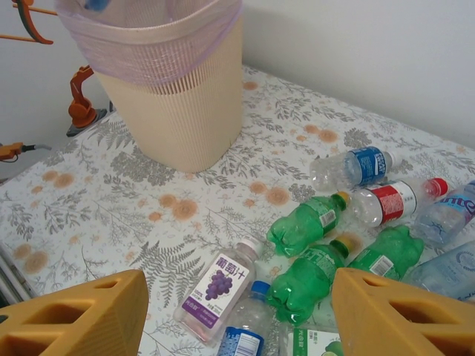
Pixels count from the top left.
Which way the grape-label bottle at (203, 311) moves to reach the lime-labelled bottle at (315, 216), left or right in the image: right.
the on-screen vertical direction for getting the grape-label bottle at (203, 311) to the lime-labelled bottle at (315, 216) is up
